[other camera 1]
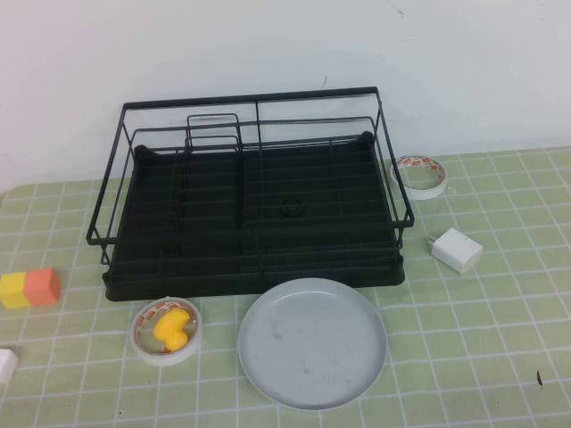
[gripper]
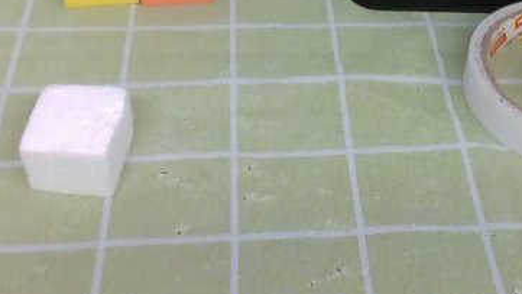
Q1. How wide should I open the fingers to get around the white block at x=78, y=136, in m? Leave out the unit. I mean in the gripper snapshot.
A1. 0.044

